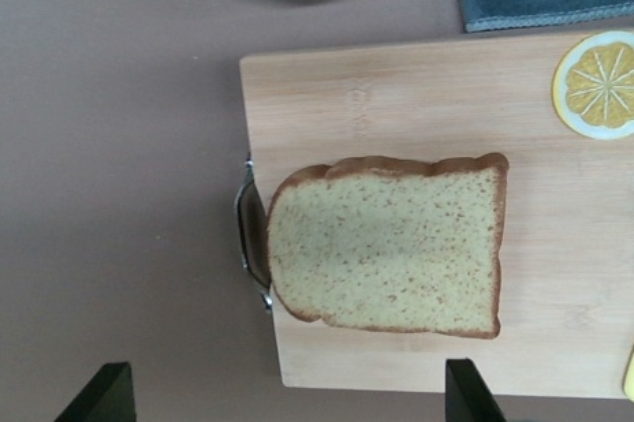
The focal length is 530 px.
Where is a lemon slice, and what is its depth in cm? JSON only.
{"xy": [612, 81], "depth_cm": 27.9}
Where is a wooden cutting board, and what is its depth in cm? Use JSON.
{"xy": [588, 200], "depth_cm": 30.5}
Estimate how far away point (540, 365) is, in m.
0.35
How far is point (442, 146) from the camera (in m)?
0.31
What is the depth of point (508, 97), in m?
0.29
